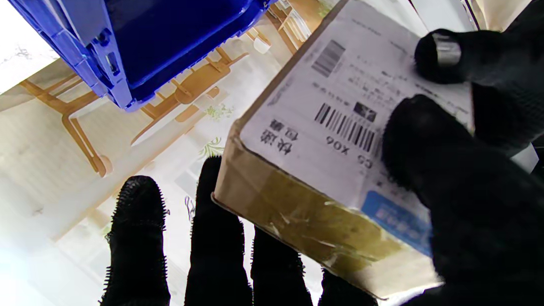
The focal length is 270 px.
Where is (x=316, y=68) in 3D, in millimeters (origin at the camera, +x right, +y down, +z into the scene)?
(18, -34, 111)

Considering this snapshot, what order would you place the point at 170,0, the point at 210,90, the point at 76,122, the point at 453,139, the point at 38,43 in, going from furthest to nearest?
the point at 210,90 → the point at 76,122 → the point at 38,43 → the point at 170,0 → the point at 453,139

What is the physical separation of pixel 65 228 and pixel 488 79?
65.4 centimetres

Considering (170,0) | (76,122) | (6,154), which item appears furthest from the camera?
(76,122)

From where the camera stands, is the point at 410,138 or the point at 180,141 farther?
the point at 180,141

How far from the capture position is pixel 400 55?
5.26 inches

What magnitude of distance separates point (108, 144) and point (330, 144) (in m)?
0.629

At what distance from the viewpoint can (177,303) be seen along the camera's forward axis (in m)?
0.536

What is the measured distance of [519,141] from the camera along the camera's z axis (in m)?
0.159

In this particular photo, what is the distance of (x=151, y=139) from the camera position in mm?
629

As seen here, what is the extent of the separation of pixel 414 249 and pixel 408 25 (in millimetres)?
1297

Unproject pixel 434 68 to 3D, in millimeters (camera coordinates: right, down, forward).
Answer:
(74, -39, 124)

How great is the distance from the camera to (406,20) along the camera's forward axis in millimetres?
1131

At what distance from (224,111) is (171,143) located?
0.158 meters

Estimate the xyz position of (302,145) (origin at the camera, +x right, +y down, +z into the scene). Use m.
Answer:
(0.010, -0.002, 0.086)

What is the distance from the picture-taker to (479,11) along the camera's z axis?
1784 mm

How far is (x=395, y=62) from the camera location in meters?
0.129

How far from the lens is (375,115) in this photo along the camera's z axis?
0.104 m

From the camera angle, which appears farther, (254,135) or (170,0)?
(170,0)

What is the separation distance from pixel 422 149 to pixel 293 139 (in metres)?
0.037

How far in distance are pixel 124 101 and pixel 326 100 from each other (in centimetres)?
20.5

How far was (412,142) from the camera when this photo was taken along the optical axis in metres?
0.079
